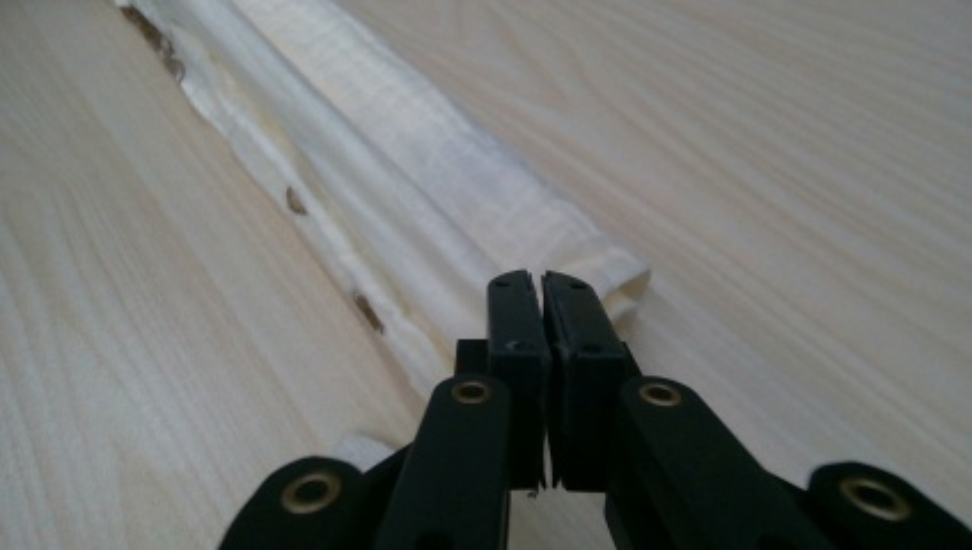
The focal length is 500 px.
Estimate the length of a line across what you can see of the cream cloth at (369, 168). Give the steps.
True span ≈ 6.3 cm
Edge pixels: (310, 240), (435, 90)
Span in the image = √((435 − 310)² + (240 − 90)²) = 195 px
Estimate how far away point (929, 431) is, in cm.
12.5
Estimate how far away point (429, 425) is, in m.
0.063
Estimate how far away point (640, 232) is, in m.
0.156
